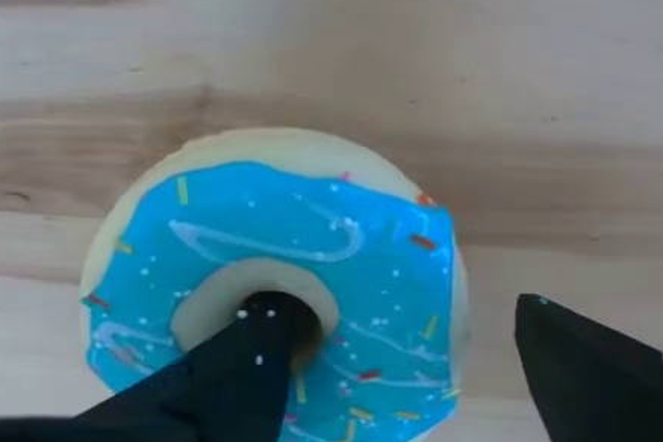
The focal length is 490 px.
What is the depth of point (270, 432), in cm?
8.7
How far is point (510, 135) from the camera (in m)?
0.110
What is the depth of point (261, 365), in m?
0.080
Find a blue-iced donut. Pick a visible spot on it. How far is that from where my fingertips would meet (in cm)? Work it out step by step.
Where the fingertips would meet: pixel (406, 313), depth ≈ 10.9 cm
Blue-iced donut: pixel (244, 220), depth ≈ 8.7 cm
Ahead = object depth − fingertip depth = 8.7 − 10.9 = -2.2 cm
Right of the fingertips ≈ -3.1 cm
Down from the fingertips ≈ -2.0 cm
Distance = √(ahead² + right² + down²) = √((-2.2)² + (-3.1)² + (-2.0)²) = 4.3 cm
